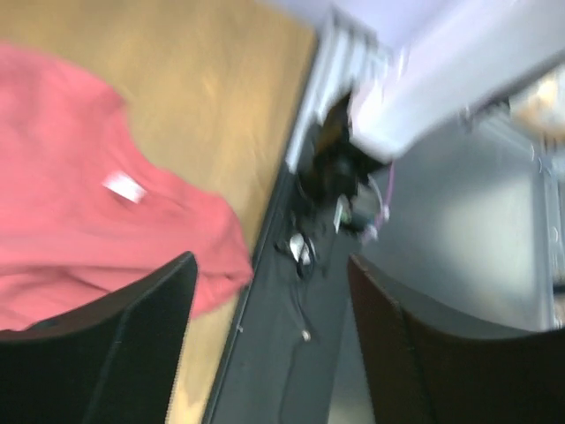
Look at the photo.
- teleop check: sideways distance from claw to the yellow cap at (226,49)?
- I'd need a view that shows the yellow cap, and this one doesn't.
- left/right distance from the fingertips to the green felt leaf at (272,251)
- I can't see the green felt leaf here.
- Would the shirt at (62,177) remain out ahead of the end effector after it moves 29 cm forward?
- no
